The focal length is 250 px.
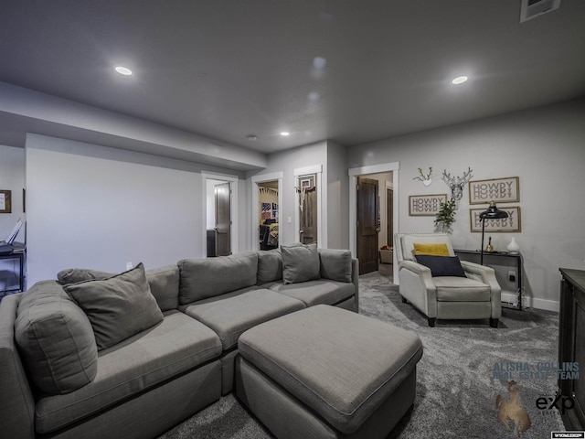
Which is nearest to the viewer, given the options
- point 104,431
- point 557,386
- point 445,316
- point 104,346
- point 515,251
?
point 104,431

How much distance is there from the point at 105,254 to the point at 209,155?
2.27m

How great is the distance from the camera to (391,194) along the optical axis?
7309 millimetres

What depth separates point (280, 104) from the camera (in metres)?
3.12

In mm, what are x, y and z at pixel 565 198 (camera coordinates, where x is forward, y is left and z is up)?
(3084, -3419, 258)

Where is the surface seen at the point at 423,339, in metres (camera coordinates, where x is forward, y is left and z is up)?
(2.44, -1.30, -1.19)

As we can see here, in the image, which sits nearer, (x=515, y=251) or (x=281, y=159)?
(x=515, y=251)

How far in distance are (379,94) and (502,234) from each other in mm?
2640

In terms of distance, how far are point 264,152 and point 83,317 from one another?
450cm

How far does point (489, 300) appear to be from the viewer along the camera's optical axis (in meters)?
2.66

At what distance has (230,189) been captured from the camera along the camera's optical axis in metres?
5.72

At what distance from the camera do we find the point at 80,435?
1.12 metres

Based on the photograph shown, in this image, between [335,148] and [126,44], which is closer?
[126,44]

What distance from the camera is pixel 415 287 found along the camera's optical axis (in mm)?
3021

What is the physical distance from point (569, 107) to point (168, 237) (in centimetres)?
611

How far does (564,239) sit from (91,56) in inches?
216

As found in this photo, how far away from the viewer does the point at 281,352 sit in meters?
1.38

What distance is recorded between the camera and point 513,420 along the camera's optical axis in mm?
1460

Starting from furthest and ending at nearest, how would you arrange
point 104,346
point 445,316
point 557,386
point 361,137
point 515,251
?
point 361,137 > point 515,251 > point 445,316 > point 557,386 > point 104,346

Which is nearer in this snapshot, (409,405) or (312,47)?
(409,405)

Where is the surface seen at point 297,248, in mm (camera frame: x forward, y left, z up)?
(2914, -60, -341)

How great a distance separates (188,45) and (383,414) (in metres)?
2.88

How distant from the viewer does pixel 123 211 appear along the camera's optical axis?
395 cm
